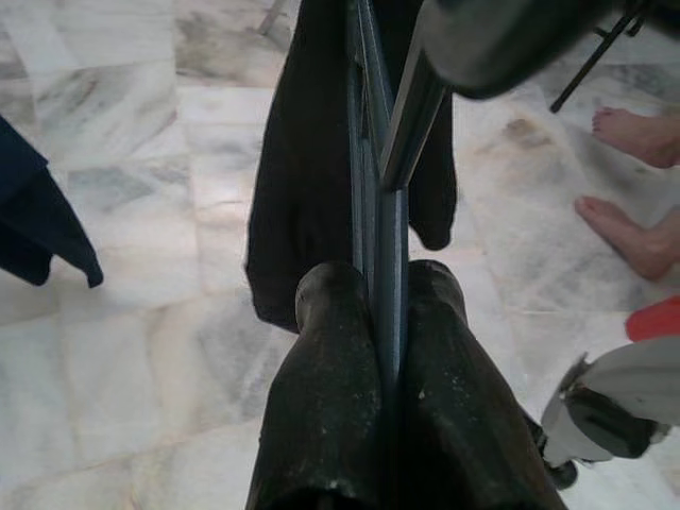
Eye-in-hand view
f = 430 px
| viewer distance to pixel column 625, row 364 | 374 mm |
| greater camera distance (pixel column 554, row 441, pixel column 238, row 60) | pixel column 238, row 60 |
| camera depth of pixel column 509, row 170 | 1021 mm |
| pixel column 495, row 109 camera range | 1094 mm |
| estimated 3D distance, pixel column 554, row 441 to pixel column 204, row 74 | 1080 mm |
